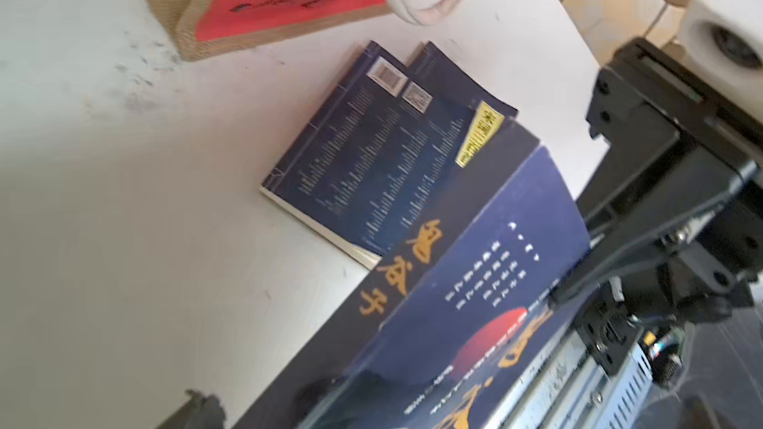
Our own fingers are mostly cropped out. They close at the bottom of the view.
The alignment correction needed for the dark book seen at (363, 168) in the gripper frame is 7 cm left and 9 cm down.
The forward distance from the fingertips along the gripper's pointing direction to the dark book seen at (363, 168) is 28 cm.
